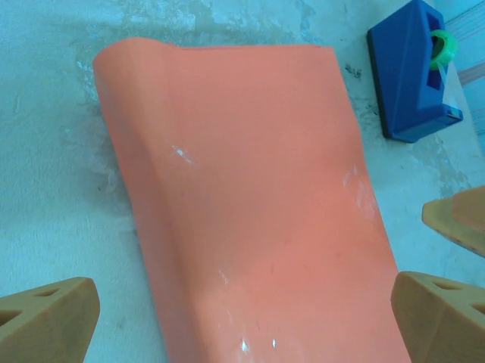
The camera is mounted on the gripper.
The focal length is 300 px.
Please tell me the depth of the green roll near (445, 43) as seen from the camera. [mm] 331 millimeters
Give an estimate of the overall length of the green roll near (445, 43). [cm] 4.0 centimeters
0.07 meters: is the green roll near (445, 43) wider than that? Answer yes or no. no
